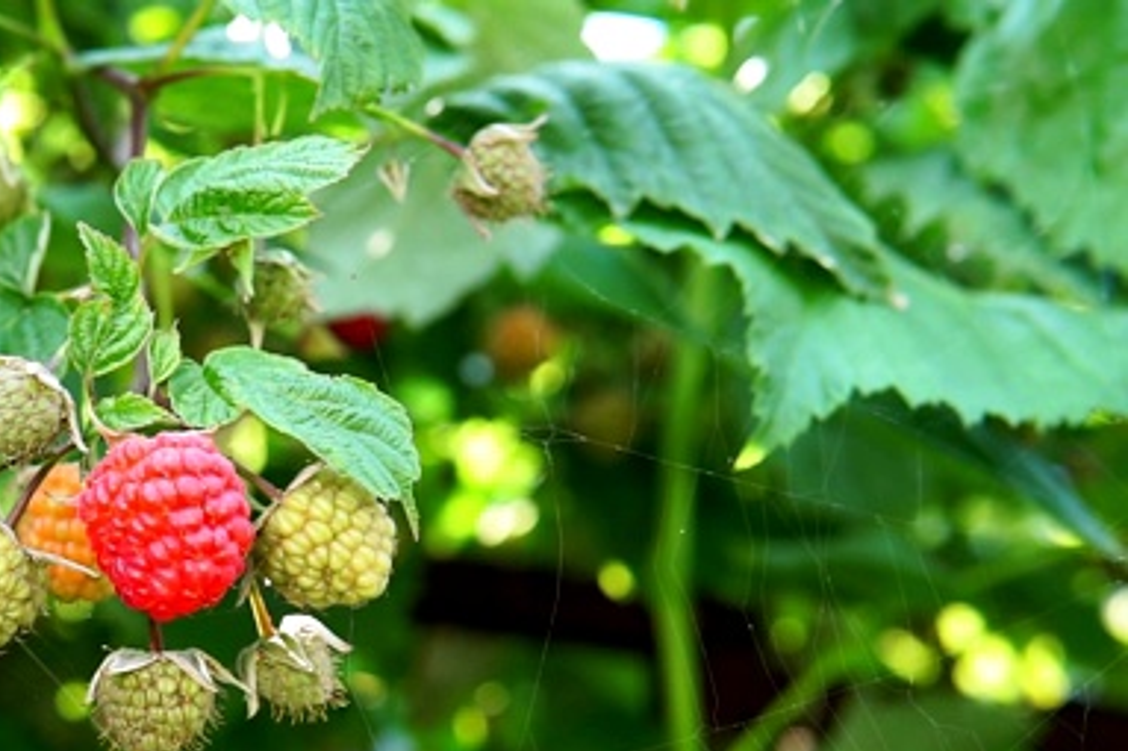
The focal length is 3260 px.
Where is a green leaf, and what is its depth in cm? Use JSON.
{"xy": [687, 160], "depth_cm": 41.2}
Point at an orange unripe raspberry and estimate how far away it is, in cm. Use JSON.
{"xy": [63, 537], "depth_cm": 34.2}
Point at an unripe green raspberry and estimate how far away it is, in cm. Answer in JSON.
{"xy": [157, 702], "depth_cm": 33.2}
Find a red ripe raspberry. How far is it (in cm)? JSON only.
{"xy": [166, 522], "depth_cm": 31.8}
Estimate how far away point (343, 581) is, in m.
0.324
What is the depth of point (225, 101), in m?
0.432
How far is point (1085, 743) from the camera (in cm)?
60.5
